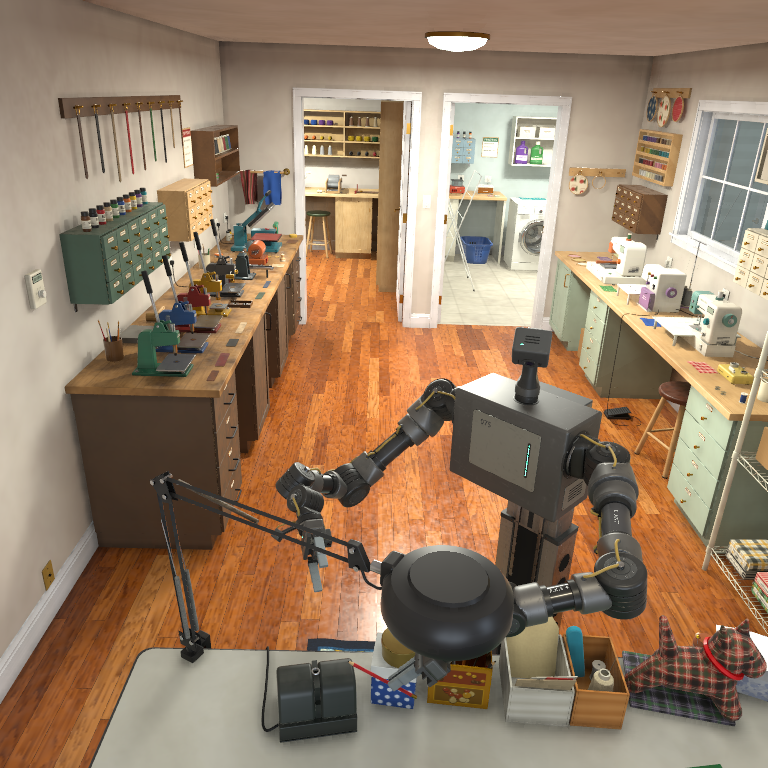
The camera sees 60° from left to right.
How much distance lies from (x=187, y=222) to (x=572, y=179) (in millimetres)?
3495

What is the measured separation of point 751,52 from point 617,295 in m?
1.674

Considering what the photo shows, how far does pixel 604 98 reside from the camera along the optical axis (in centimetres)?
571.2

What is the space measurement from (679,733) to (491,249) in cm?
851.7

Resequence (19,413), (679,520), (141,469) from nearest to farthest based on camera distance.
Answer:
(19,413), (141,469), (679,520)

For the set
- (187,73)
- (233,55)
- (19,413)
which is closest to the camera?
(19,413)

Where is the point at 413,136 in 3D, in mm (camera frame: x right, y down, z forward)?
(256, -2152, 5815)

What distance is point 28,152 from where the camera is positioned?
2.585 meters

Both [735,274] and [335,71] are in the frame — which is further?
[335,71]

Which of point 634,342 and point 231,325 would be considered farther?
point 634,342

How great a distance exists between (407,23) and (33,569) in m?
3.197

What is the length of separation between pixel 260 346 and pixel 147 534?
4.567 ft

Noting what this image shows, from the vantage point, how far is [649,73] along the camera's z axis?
563.5cm

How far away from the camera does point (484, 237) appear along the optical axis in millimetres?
9362

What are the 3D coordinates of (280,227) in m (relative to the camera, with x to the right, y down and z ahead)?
(-0.951, -1.437, 6.144)

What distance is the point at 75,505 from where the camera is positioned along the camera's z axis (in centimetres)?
308.1

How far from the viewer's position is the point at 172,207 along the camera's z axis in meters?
4.128

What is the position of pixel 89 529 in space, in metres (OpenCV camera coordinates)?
(-1.421, 0.702, 3.227)

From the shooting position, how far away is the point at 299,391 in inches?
199.75

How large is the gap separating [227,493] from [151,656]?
1.698m

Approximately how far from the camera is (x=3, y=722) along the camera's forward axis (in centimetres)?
239.4

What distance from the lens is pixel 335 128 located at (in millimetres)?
8881
